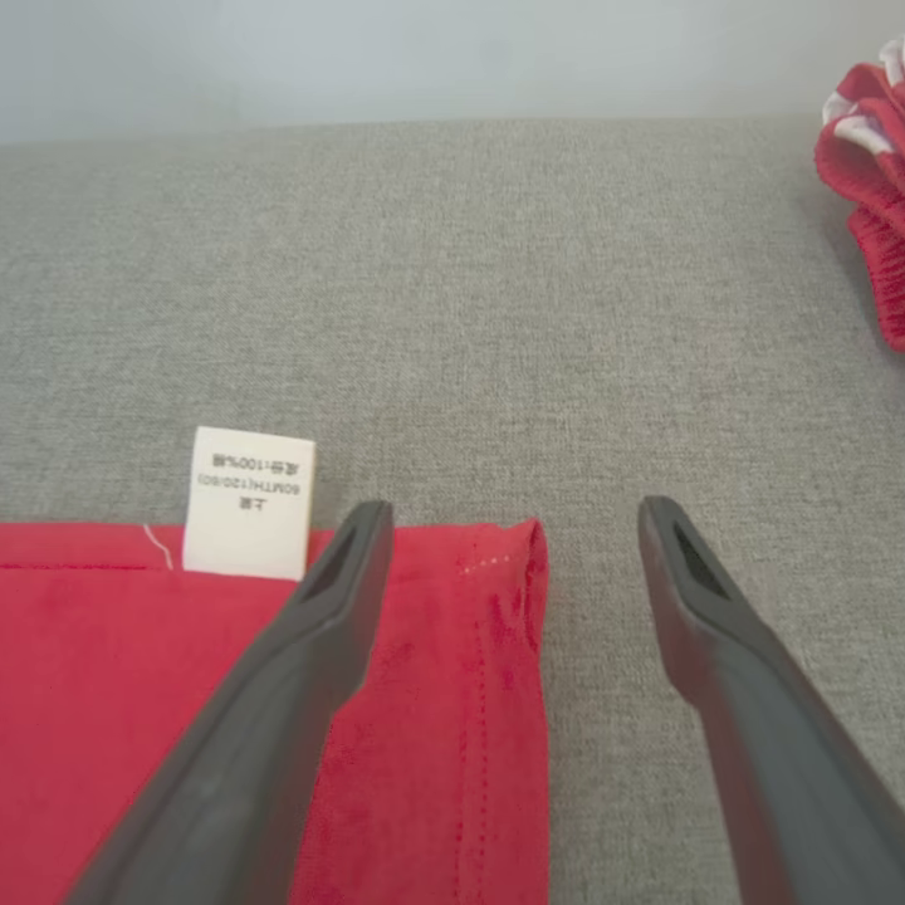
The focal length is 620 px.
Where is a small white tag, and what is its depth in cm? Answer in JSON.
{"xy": [248, 523], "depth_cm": 13.6}
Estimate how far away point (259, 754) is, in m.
0.07
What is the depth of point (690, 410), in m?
0.17
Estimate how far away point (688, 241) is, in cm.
21.2
